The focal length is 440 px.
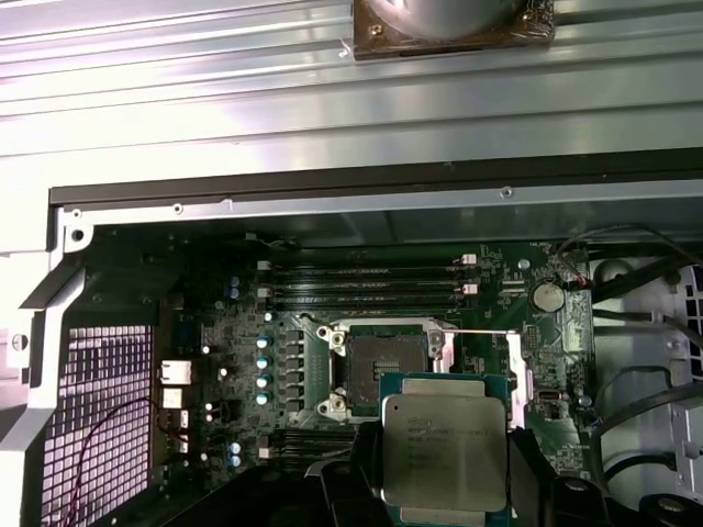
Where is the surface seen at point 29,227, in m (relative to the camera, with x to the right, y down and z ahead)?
(-0.148, -0.020, 0.199)

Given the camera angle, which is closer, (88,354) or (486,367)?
(88,354)

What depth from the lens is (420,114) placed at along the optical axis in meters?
0.347

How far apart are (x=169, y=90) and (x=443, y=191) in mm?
321

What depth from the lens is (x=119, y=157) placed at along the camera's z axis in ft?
1.275

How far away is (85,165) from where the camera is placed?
39.4 cm

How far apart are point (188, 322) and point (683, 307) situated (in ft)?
1.176

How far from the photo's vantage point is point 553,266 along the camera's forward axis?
0.304m

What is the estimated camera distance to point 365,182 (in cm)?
17.6

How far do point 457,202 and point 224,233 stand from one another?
0.537ft

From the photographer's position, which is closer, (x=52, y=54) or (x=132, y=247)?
(x=132, y=247)

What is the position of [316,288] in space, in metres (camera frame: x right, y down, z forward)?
(-0.024, 0.012, 0.327)

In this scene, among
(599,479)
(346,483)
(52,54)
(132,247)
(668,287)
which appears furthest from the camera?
(52,54)

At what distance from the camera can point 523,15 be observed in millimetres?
335

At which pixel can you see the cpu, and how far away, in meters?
[444, 444], 0.142 meters

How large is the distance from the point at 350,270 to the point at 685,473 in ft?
0.734

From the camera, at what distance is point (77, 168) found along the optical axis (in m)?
0.395

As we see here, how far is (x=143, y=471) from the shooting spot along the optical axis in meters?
0.294
